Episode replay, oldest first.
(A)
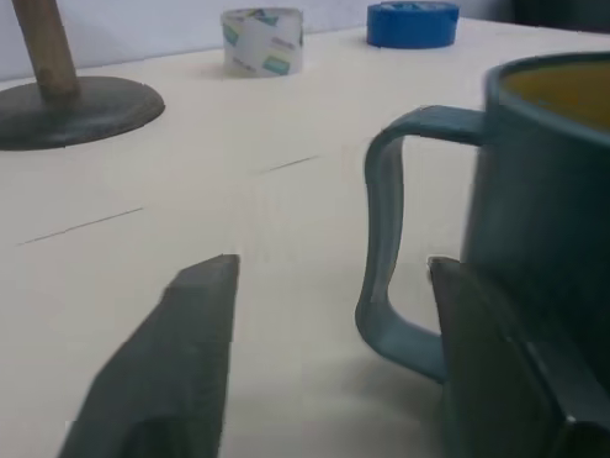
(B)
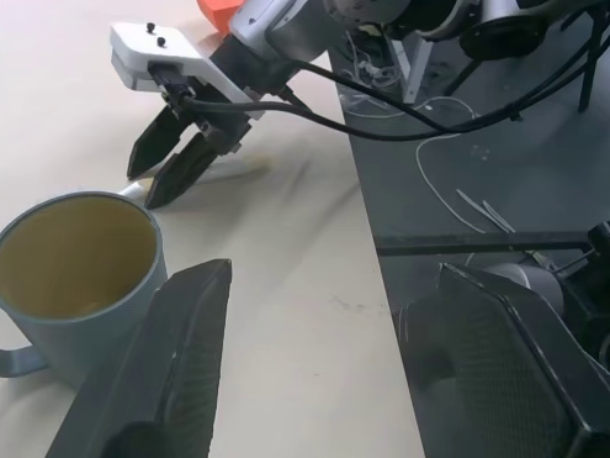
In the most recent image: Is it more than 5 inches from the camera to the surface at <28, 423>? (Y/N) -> Y
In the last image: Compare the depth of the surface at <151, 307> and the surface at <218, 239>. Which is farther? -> the surface at <218, 239>
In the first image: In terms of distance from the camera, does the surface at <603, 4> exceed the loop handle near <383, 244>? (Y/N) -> Y
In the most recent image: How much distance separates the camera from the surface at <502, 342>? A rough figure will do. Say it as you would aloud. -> three inches
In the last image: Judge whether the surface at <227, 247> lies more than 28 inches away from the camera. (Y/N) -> N
